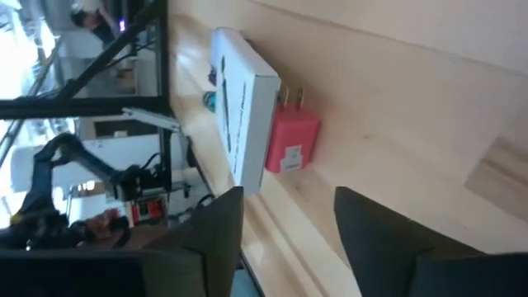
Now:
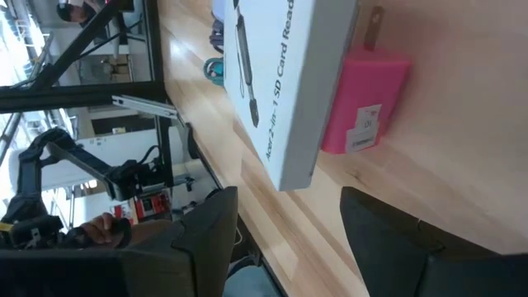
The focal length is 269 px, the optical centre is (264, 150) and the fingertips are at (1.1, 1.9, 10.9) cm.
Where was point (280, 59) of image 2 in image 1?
[239, 117]
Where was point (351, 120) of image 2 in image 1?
[283, 154]
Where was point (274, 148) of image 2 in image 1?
[237, 167]
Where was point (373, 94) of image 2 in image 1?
[294, 139]
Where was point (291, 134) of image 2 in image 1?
[244, 161]
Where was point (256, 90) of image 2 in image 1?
[230, 128]
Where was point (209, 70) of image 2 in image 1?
[207, 100]
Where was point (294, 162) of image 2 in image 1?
[248, 176]
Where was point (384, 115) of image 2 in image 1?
[307, 151]
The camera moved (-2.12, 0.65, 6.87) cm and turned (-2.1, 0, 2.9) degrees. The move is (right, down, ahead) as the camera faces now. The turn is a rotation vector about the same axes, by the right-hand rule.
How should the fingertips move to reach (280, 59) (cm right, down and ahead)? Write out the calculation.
Same point in image 1: (239, 117)
Lens distortion: small
Corrected for the turn = (239, 117) rotated by (2.1, 0, -2.9) degrees = (237, 108)
Parallax in y = 108 - 59 = 49 px
Pixels from centre = 108 - 150 = -42 px
Depth = (focal length * move down - pixels from centre * move ahead) / parallax = (269 * 0.65 - (-42) * 6.87) / 49 = (174.85 - (-288.54)) / 49 = 463.39 / 49 = 9.5 cm
Right of the camera = (x - centre x) * depth / focal length = (280 - 264) * 9.5 / 269 = 0.6 cm
Down from the camera = (y - centre y) * depth / focal length = (59 - 150) * 9.5 / 269 = -3.2 cm
From the fingertips = (right, down, depth) - fingertips = (0.6, -3.2, 9.5) - (1.1, 1.9, 10.9) = (-0.5, -5.1, -1.4) cm
Would closing now pinch that exact spot? no
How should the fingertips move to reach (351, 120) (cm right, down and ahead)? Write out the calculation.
Same point in image 1: (283, 154)
Lens distortion: small
Corrected for the turn = (283, 154) rotated by (2.1, 0, -2.9) degrees = (283, 143)
Parallax in x = 283 - 351 = -68 px
Pixels from centre = 283 - 264 = 19 px
Depth = (focal length * move right - pixels from centre * move ahead) / parallax = (269 * (-2.12) - 19 * 6.87) / (-68) = (-570.28 - 130.53) / (-68) = -700.81 / (-68) = 10.3 cm
Right of the camera = (x - centre x) * depth / focal length = (351 - 264) * 10.3 / 269 = 3.3 cm
Down from the camera = (y - centre y) * depth / focal length = (120 - 150) * 10.3 / 269 = -1.1 cm
From the fingertips = (right, down, depth) - fingertips = (3.3, -1.1, 10.3) - (1.1, 1.9, 10.9) = (2.2, -3.0, -0.6) cm
Would closing now pinch that exact spot? no
